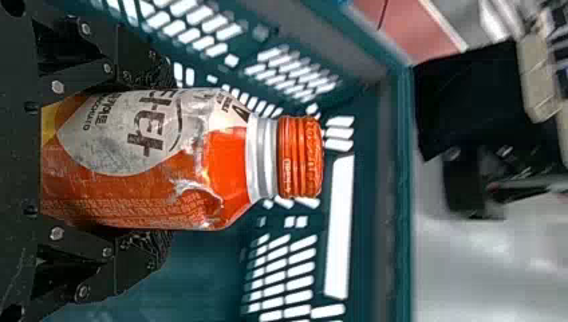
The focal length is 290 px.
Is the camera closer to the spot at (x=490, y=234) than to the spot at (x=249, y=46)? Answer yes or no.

No.

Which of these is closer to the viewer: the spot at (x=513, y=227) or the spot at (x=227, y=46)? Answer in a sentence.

Between the spot at (x=227, y=46) and the spot at (x=513, y=227), the nearer to the camera turns out to be the spot at (x=227, y=46).

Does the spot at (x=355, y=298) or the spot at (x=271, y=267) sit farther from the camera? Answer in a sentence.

Seen from the camera, of the spot at (x=355, y=298) and the spot at (x=271, y=267) the further one is the spot at (x=271, y=267).

